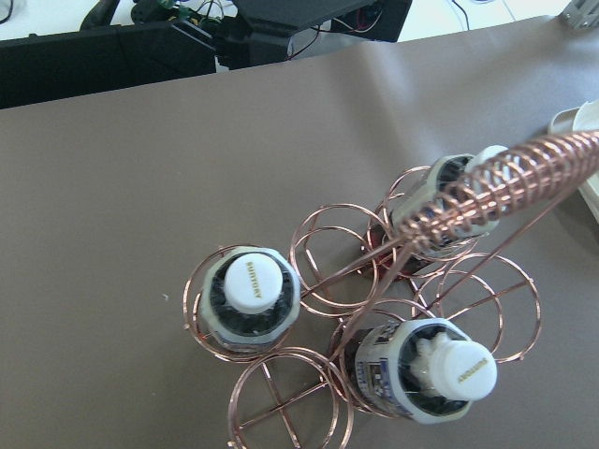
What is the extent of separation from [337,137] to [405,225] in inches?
15.56

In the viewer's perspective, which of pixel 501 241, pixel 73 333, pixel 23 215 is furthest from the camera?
pixel 501 241

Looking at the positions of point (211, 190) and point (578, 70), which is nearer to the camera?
point (211, 190)

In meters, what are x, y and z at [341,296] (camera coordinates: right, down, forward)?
(0.043, 0.073, 0.451)

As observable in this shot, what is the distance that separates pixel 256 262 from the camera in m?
0.231

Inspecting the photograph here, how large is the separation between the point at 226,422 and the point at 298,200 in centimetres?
23.5

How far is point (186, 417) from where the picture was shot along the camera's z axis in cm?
39.5

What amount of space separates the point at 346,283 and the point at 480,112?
293mm

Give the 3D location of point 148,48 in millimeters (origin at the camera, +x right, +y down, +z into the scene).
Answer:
(-181, -214, 519)

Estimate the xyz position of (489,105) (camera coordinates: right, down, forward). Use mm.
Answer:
(245, -158, 564)

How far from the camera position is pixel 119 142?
0.489 m

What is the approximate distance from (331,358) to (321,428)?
0.351 feet

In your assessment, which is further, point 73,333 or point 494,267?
point 494,267

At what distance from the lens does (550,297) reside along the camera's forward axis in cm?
47.5

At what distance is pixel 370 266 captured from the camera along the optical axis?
0.460 meters

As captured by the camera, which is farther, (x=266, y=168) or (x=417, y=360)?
(x=266, y=168)

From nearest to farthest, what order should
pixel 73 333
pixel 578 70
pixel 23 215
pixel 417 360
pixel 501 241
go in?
pixel 417 360
pixel 73 333
pixel 23 215
pixel 501 241
pixel 578 70

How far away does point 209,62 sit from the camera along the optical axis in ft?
1.850

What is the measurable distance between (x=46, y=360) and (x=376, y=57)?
51.1cm

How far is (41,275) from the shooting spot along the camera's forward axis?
0.427m

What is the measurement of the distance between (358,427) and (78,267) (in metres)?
0.314

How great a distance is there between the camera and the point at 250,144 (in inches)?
19.91

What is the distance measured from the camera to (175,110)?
0.512m
